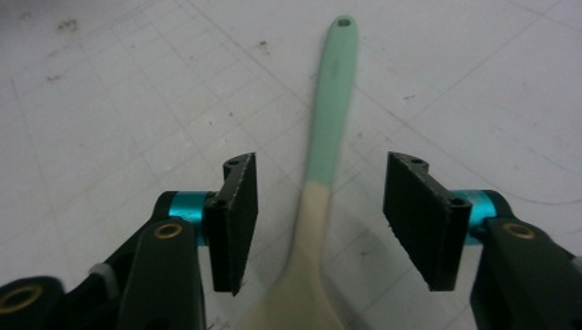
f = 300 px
The spoon @ (324, 171) is at a depth of 12.6cm.
The camera sees the point at (151, 160) at a depth of 14.5cm.
Ranking the point at (364, 51) and the point at (581, 176) by depth, the farther comes out as the point at (364, 51).
Of the two, the point at (277, 271) and the point at (299, 87), the one nearest the camera is the point at (277, 271).
Relative to the camera, the point at (509, 132) sits at a depth of 12.3cm.
Looking through the camera, the point at (48, 242) is about 13.1cm away.
